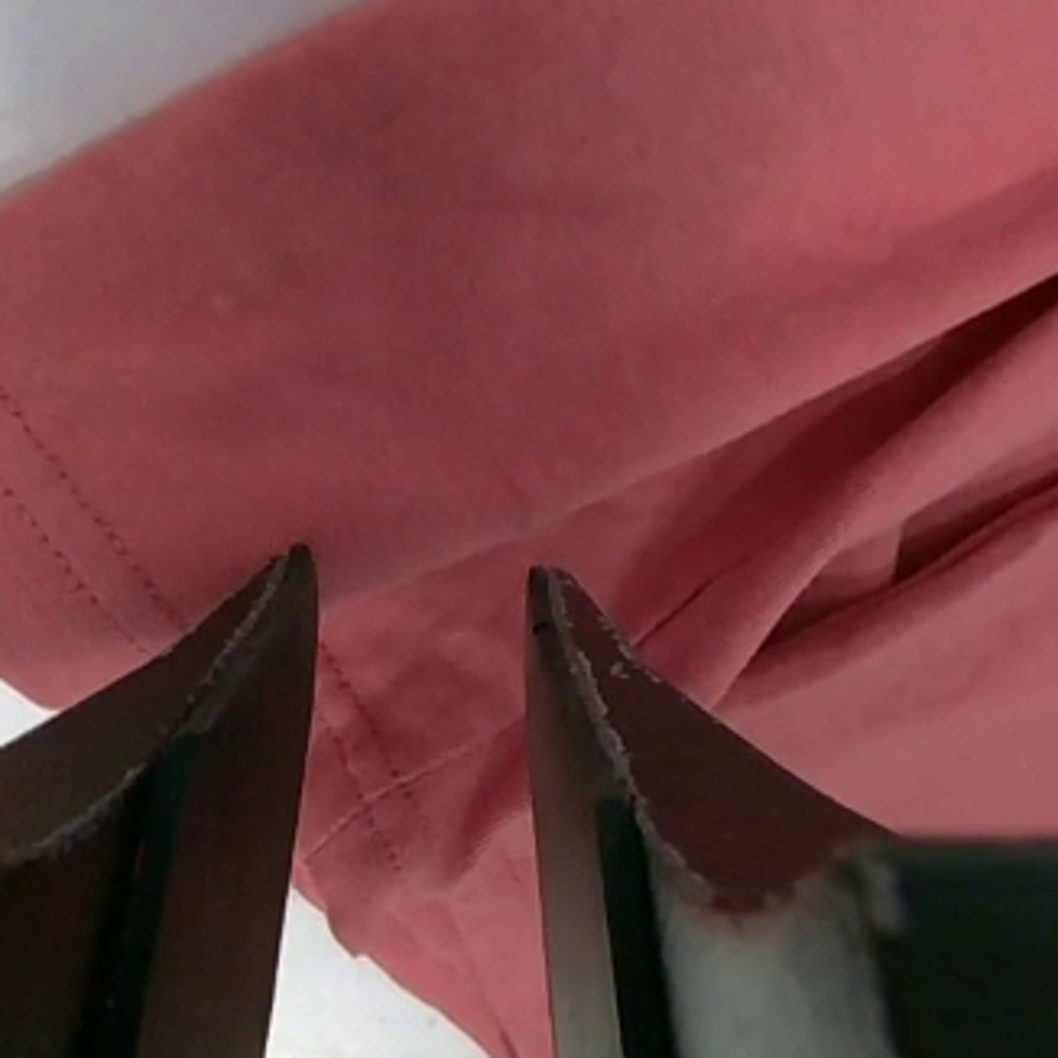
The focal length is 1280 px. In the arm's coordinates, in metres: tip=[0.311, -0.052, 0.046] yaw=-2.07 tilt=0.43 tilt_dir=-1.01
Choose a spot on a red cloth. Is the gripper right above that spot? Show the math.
Red cloth: at (923, 238)
Going straight down, the gripper lands at: (399, 528)
Gap right in the image ≈ 0.072 m
Gap up in the image ≈ 0.031 m
Image right, in the arm's axes = (cos(yaw), sin(yaw)) = (cos(-2.07), sin(-2.07)) = (-0.479, -0.878)
Image up, in the arm's axes = (-sin(yaw), cos(yaw)) = (0.878, -0.479)
Move = gap right × image right + gap up × image up = 0.072 × (-0.479, -0.878) + 0.031 × (0.878, -0.479) = (-0.007, -0.078) m
New position = tip + move = (0.311, -0.052) + (-0.007, -0.078) = (0.304, -0.130) m
Length of the move = √((-0.007)² + (-0.078)²) = 0.078 m
Lined up (within 0.02 m)? 0.078 ≥ 0.02, so no
